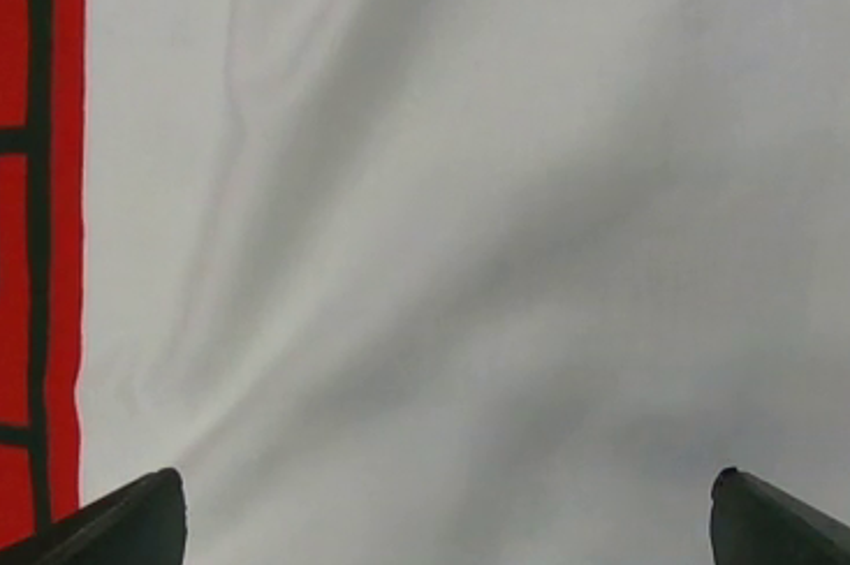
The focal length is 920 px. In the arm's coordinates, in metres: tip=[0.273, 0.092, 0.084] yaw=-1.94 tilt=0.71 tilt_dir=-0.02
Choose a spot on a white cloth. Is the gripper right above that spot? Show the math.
White cloth: pixel (524, 144)
Spot straight below the gripper: (538, 395)
Gap right in the picture ≈ -0.003 m
Gap up in the picture ≈ 0.058 m
Picture right, in the arm's axes = (cos(yaw), sin(yaw)) = (cos(-1.94), sin(-1.94)) = (-0.361, -0.933)
Picture up, in the arm's axes = (-sin(yaw), cos(yaw)) = (0.933, -0.361)
Move = gap right · picture right + gap up · picture up = -0.003 · (-0.361, -0.933) + 0.058 · (0.933, -0.361) = (0.055, -0.018) m
Target = tip + move = (0.273, 0.092) + (0.055, -0.018) = (0.328, 0.074) m
Length of the move = √(0.055² + (-0.018)²) = 0.058 m
Lined up (within 0.02 m)? 0.058 ≥ 0.02, so no
